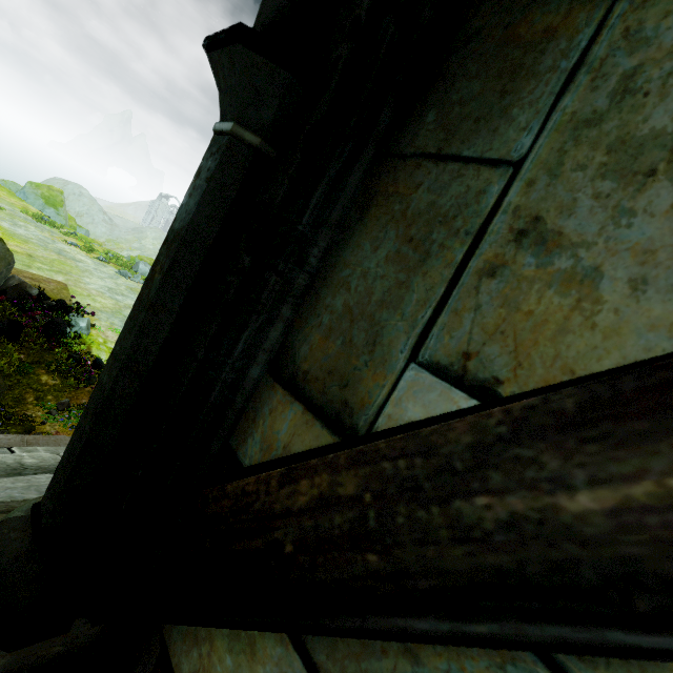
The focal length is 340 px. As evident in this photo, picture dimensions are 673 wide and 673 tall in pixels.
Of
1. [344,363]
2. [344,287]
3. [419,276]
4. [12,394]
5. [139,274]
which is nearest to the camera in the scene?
[419,276]

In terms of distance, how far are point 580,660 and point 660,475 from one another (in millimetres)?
276

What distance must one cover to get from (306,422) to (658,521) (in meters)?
0.61

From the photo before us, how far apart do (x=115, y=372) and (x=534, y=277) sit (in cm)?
100

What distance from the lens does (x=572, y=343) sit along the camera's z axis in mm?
516

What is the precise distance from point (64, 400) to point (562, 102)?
45.0ft

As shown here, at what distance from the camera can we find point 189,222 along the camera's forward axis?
84 centimetres

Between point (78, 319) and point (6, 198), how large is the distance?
2561 centimetres

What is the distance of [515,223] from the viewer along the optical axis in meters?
0.62

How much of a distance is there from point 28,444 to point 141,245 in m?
72.6

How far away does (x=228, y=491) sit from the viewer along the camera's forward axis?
0.94 meters

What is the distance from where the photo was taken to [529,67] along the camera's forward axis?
68 centimetres

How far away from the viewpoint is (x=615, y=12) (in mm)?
600

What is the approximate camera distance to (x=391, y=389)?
2.26ft

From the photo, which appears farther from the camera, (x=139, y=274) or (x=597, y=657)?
(x=139, y=274)

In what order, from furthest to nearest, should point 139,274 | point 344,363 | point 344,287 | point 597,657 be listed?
point 139,274
point 344,287
point 344,363
point 597,657

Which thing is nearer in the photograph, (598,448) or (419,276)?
(598,448)

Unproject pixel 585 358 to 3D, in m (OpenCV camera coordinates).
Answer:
(0.37, 0.03, 0.50)

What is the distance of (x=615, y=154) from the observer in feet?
1.78

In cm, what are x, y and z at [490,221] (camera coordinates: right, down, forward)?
(30, -22, 65)

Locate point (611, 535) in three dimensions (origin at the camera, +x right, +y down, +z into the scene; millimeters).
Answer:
(365, 265, 447)

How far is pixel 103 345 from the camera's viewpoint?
44.5ft

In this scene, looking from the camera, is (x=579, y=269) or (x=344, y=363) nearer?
(x=579, y=269)
